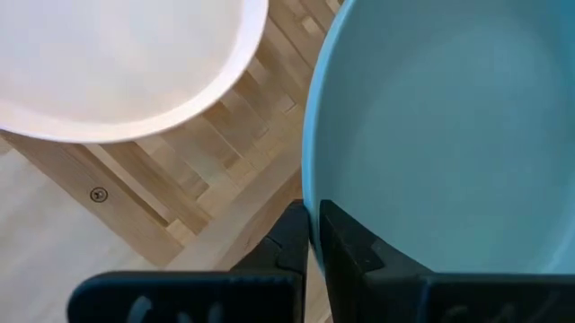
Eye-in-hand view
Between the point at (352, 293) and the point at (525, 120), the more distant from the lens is the point at (525, 120).
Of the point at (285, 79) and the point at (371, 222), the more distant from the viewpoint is the point at (285, 79).
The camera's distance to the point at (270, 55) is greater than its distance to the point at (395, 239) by 6.3 cm.
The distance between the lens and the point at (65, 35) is 15.4 cm.
